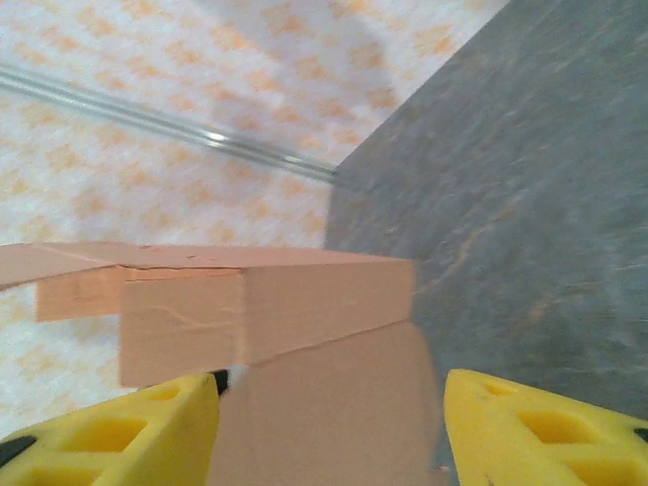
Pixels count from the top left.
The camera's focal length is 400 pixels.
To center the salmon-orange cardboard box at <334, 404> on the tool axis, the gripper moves 0.003 meters to the right and 0.086 meters down.
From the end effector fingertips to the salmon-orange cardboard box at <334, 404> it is 0.111 meters.
